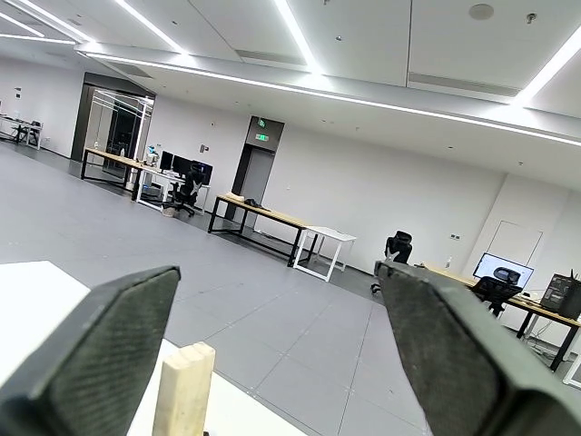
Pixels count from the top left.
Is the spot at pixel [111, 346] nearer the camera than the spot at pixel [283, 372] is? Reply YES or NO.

YES

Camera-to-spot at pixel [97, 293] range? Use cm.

6.7 centimeters

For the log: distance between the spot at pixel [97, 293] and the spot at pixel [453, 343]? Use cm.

8.5 centimeters

